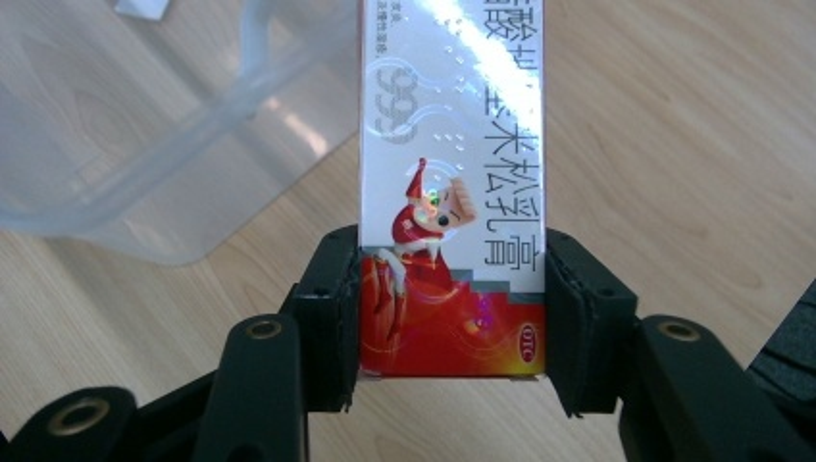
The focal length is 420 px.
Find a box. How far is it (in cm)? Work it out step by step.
Pixel: (451, 129)
Endpoints: (362, 188), (543, 188)
Apparent size = 543 - 362 = 181 px
True size ≈ 4.0 cm
Depth = focal length * true size / apparent size = 420 * 4.0 / 181 = 9.3 cm
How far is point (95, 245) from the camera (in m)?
0.235
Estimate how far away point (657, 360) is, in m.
0.062
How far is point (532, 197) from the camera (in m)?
0.092
